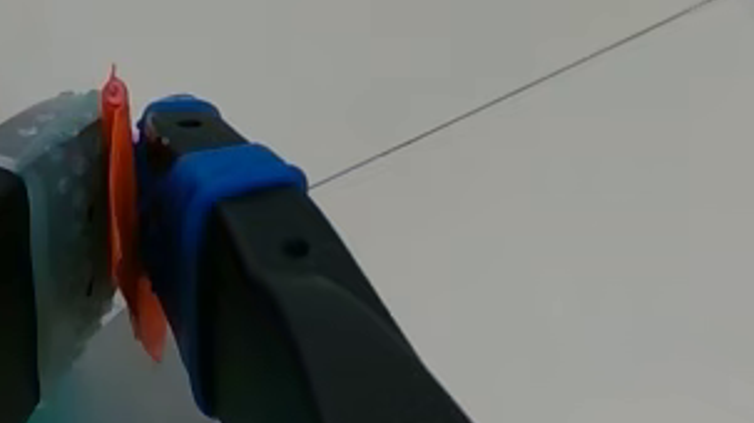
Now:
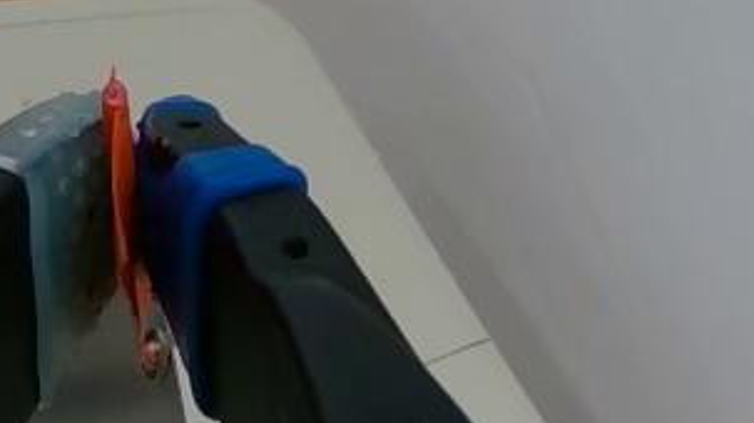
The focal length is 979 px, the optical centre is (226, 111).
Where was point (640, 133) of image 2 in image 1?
out of view
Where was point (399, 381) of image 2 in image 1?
on the gripper
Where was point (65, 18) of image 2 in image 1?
out of view
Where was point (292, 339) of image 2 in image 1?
on the gripper
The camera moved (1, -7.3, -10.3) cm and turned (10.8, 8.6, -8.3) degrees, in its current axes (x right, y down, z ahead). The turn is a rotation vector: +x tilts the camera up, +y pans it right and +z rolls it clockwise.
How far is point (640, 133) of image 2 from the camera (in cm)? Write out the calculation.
In image 1: out of view, so can't triangulate
Depth ≈ 60.1 cm
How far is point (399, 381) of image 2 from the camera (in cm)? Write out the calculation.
In image 1: it moves with the camera, so can't triangulate
Depth ≈ 7.2 cm
